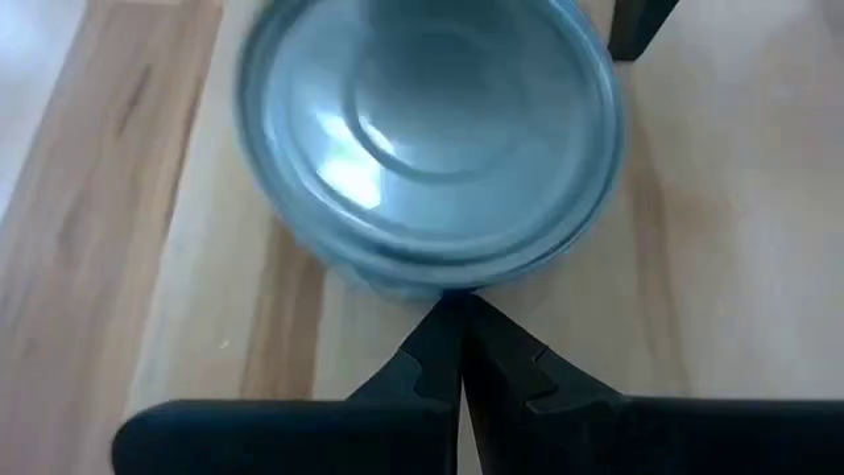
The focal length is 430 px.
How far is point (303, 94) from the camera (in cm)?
9.1
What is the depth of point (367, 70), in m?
0.092
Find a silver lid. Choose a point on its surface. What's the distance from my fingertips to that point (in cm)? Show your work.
Where the fingertips would meet: at (464, 316), depth ≈ 11.0 cm
Silver lid: at (431, 107), depth ≈ 9.2 cm
Ahead = object depth − fingertip depth = 9.2 − 11.0 = -1.8 cm
Right of the fingertips ≈ -0.9 cm
Down from the fingertips ≈ -4.8 cm
Distance = √(ahead² + right² + down²) = √((-1.8)² + (-0.9)² + (-4.8)²) = 5.2 cm
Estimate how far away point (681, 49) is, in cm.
15.5
